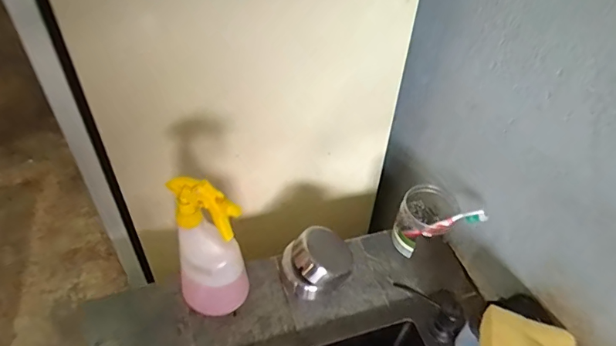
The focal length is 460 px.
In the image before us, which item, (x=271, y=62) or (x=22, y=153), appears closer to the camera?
(x=271, y=62)

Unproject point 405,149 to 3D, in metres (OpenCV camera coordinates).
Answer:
(0.185, -0.045, 0.864)

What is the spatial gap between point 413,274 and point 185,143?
0.424 metres

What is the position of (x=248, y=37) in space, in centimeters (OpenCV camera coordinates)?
(-8.2, -18.7, 62.9)

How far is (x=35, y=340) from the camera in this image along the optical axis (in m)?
1.499

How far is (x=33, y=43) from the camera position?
2.131 ft

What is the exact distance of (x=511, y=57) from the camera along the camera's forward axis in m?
0.572

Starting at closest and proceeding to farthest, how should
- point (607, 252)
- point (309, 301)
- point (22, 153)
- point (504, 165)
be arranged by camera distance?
point (607, 252), point (504, 165), point (309, 301), point (22, 153)

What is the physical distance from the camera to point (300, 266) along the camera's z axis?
69.7cm

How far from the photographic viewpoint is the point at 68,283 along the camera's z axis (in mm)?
1669

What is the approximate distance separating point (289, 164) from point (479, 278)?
36.6cm

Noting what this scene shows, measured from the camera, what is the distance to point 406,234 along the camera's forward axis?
74.9 centimetres

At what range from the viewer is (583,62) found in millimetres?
476

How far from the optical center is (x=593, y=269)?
523 mm

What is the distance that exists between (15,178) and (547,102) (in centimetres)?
209.2

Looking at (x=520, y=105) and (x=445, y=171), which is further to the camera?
(x=445, y=171)

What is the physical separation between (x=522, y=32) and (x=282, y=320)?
0.504 m

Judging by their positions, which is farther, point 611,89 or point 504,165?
point 504,165

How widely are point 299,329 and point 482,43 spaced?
481 millimetres

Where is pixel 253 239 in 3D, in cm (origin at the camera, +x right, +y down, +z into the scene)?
(-11.0, 13.5, 92.4)

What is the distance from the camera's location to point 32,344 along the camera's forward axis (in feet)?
4.903

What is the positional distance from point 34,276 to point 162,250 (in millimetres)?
1278

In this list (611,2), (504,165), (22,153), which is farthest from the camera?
(22,153)
